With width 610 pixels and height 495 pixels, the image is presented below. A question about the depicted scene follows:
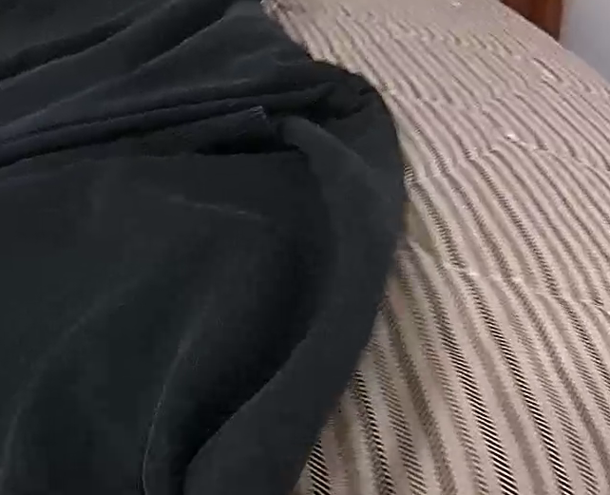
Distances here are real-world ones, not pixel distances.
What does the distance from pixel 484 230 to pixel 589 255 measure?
42mm

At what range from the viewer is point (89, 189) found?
0.666 feet

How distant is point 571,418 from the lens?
14.1 cm

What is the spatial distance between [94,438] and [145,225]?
7.9 centimetres

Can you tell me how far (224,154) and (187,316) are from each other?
3.87 inches

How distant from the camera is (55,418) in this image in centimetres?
13.0

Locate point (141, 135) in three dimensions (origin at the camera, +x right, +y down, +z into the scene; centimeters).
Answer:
(-6.7, -4.9, 24.0)

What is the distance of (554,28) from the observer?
0.592 meters

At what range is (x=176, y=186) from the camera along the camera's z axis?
20.9cm

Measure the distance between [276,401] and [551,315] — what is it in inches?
3.87

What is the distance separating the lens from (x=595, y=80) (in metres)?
0.351

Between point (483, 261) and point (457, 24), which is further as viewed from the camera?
point (457, 24)

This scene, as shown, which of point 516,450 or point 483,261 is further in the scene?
point 483,261

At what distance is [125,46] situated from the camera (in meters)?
0.296

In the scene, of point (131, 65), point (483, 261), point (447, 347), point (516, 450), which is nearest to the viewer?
point (516, 450)

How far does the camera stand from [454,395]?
145mm

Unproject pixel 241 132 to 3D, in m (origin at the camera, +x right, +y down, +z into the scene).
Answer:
(-0.025, -0.048, 0.243)

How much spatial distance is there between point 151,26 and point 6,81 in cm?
8.6

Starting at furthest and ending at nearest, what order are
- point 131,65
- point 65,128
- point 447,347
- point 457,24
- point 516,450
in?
1. point 457,24
2. point 131,65
3. point 65,128
4. point 447,347
5. point 516,450

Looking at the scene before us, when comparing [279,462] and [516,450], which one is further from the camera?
[516,450]

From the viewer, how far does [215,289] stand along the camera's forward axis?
0.164m

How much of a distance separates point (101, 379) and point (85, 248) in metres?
0.054

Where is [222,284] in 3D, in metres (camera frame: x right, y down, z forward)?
(-0.023, 0.010, 0.165)
